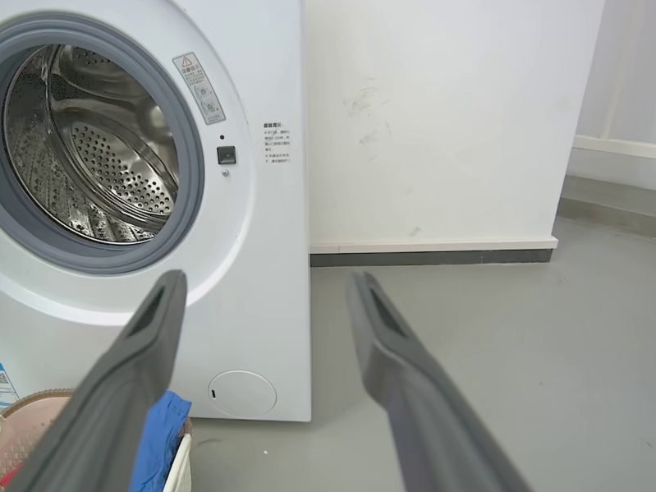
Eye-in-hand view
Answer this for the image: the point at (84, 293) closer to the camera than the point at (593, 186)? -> yes
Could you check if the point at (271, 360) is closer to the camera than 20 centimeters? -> no
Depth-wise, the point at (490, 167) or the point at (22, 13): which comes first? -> Should be the point at (22, 13).
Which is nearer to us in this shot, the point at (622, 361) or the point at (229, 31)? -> Looks like the point at (229, 31).
